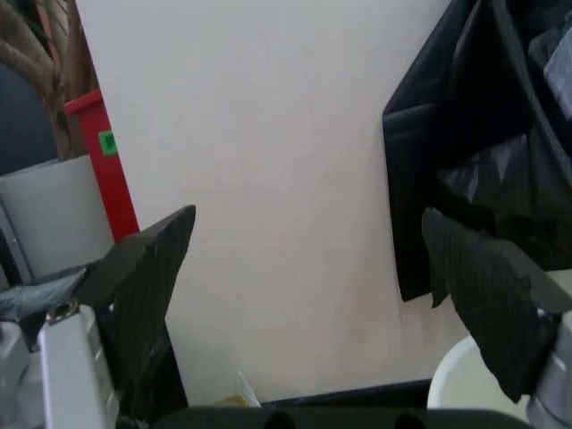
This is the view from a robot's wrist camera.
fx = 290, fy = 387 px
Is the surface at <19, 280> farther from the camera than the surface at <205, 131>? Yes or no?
yes
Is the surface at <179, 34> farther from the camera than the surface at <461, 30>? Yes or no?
yes
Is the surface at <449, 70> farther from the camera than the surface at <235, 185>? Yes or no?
no
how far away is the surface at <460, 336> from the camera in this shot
approx. 52.8 cm
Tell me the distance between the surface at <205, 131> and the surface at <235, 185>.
approx. 8.3 cm
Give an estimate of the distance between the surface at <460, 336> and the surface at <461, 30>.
approx. 39.0 cm
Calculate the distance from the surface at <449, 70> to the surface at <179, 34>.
approx. 39.8 cm
